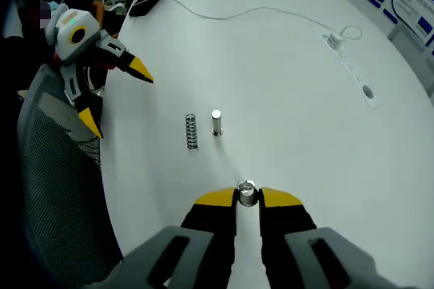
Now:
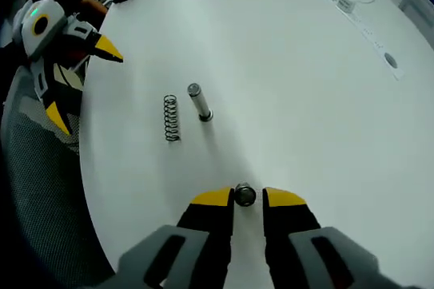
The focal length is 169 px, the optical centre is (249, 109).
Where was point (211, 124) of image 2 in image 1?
[221, 139]
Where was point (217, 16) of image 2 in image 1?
[226, 49]
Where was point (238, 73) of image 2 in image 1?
[243, 101]
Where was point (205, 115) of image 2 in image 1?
[218, 131]
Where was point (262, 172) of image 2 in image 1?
[258, 175]
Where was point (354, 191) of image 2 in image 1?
[328, 194]
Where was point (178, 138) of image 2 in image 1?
[196, 147]
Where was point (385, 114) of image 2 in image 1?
[357, 137]
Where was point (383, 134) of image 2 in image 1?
[354, 153]
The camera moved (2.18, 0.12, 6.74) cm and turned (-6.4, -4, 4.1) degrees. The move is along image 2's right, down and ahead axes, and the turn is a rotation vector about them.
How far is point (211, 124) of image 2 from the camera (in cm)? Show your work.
Match in image 1: (221, 139)
Lens distortion: small
Corrected for the turn = (221, 139) rotated by (6.4, 4, -4.1) degrees = (235, 121)
Parallax in x = 235 − 211 = 24 px
Pixels from centre = 235 − 249 = -14 px
Depth = (focal length × move right − pixels from centre × move ahead) ÷ parallax = (169 × 2.18 − (-14) × 6.74) ÷ 24 = (368.42 − (-94.36)) ÷ 24 = 462.78 ÷ 24 = 19.3 cm
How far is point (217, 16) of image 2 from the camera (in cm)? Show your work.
Match in image 1: (226, 49)
Lens distortion: too large to triangulate
Depth ≈ 26.2 cm
